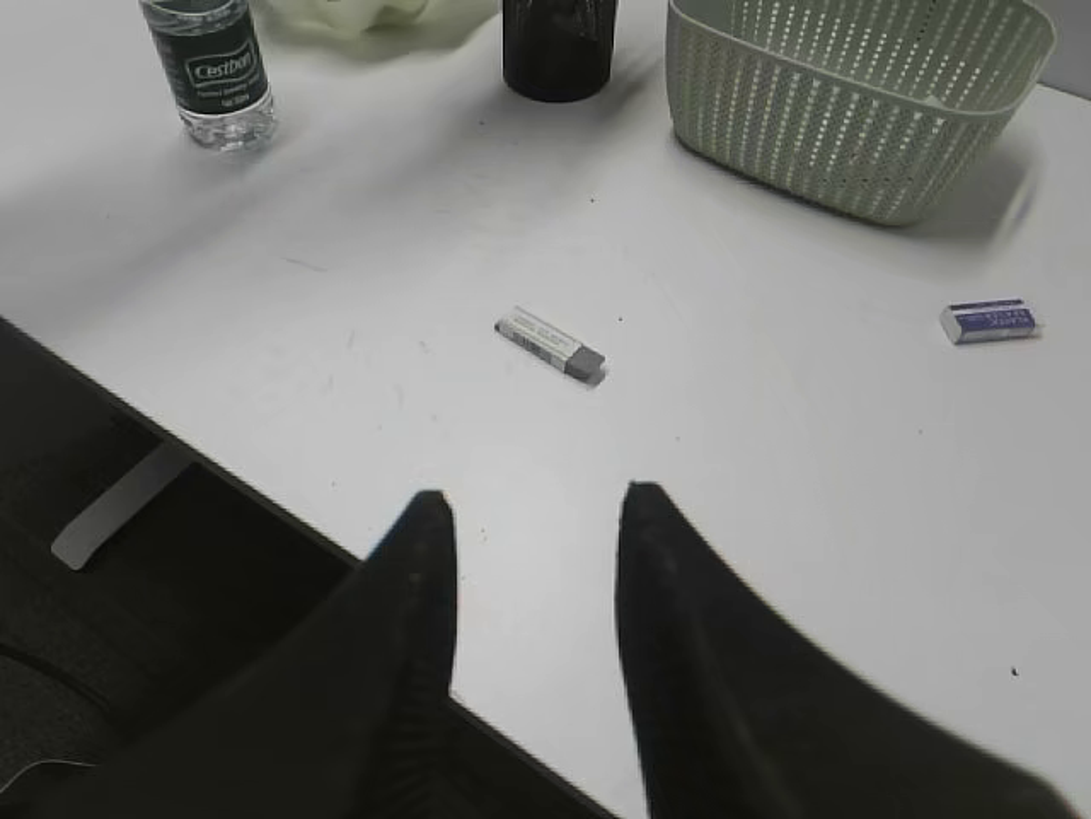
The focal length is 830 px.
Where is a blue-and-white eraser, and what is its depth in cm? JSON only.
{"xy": [987, 321], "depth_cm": 44.5}
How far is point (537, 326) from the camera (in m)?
0.44
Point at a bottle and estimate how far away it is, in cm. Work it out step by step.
Location: (207, 67)
Opposite edges: (168, 81), (261, 53)
Size in the image = √((261 - 168)² + (81 - 53)²) = 97 px
Actual size ≈ 5.7 cm
Distance = focal length × actual size / size in the image = 830 × 5.7 / 97 = 48.8 cm
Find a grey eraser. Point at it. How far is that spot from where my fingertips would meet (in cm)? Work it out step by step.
Where the fingertips would meet: at (540, 554), depth ≈ 12.1 cm
Grey eraser: at (549, 343), depth ≈ 42.9 cm
Ahead = object depth - fingertip depth = 42.9 - 12.1 = 30.8 cm
Right of the fingertips ≈ 0.2 cm
Down from the fingertips ≈ -4.3 cm
Total distance = √(ahead² + right² + down²) = √(30.8² + 0.2² + (-4.3)²) = 31.1 cm
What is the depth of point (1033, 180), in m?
0.54
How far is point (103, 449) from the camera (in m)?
1.16
